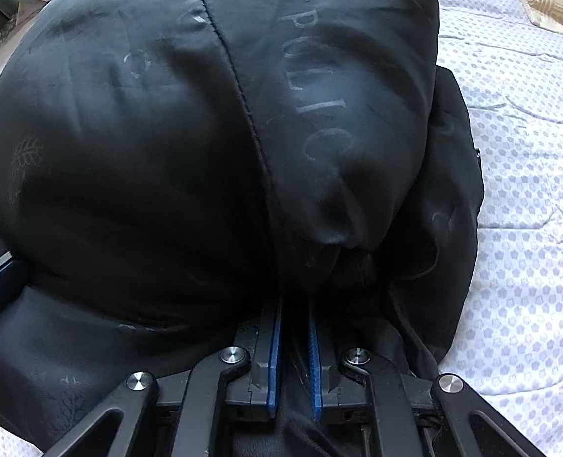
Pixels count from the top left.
Q1. For the spot at pixel (165,304) and the spot at pixel (498,25), whose distance to the camera is larger?
A1. spot at pixel (498,25)

Q2. The spot at pixel (237,145) — depth, in cm? Leave out the unit.
A2. 6.5

Q3. is the spot at pixel (348,406) more distant from the lens than the spot at pixel (545,294)
(Y/N)
A3. N

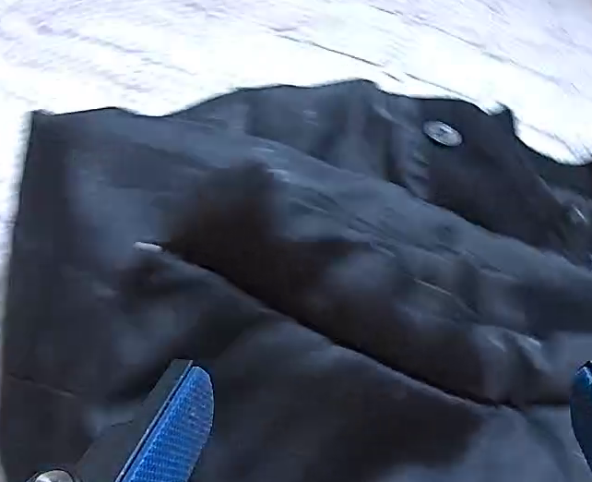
Q4. For the spot at pixel (35,99) and the spot at pixel (433,243), whose distance to the camera is larger?
A4. spot at pixel (35,99)

Q5. The spot at pixel (175,386) — depth, in cm? Leave out the unit.
A5. 10.4

Q6. is the spot at pixel (54,439) more distant from the lens than the spot at pixel (403,209)
(Y/N)
A6. N

